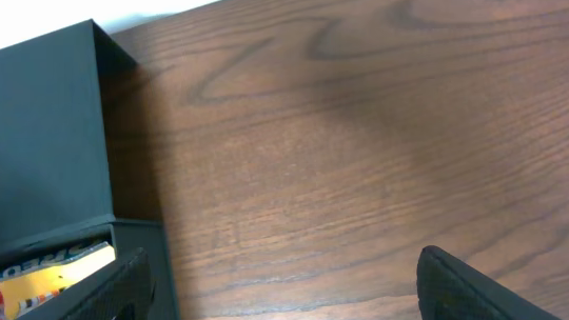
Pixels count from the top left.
Please tell me the depth of point (548, 252) as seen from the camera.
288 millimeters
Could you work out the distance between point (548, 252) and point (230, 160)?
289 millimeters
At what distance from the camera does point (132, 131) appear?
358 millimeters
What is the depth value of point (263, 94)?
347 millimeters
